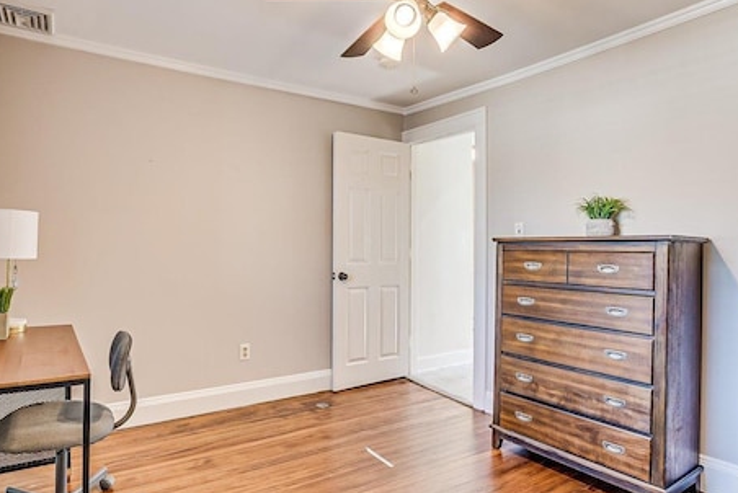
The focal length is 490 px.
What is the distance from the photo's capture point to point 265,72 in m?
3.48

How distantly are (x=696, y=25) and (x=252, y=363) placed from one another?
3411 millimetres

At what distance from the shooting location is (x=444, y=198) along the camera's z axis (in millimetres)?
4863

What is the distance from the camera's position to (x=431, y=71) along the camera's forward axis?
3.47m

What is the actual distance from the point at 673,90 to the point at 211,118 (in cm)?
284

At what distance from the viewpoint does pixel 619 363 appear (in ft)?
7.89

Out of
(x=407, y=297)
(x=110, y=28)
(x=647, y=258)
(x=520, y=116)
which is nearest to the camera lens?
(x=647, y=258)

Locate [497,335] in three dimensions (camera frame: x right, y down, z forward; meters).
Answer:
(0.77, 0.54, 3.01)

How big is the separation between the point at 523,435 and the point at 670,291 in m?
1.13

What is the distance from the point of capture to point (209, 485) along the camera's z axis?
2419mm

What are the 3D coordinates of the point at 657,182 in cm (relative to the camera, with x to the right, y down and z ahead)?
(156, -35, 275)

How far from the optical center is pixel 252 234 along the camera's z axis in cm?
363

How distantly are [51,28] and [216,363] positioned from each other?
2333mm

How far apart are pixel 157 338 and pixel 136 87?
167 centimetres

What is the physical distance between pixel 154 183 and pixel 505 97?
99.5 inches

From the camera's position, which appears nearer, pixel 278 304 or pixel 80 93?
pixel 80 93

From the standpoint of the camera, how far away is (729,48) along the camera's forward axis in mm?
2486

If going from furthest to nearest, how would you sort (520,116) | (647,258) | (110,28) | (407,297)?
(407,297), (520,116), (110,28), (647,258)

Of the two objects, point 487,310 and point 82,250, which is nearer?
point 82,250

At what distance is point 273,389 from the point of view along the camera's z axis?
370 centimetres

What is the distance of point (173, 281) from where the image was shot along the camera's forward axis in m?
3.29

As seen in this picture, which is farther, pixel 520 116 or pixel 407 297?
pixel 407 297

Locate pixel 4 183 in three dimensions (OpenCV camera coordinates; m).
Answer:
(-2.11, -0.36, 2.71)
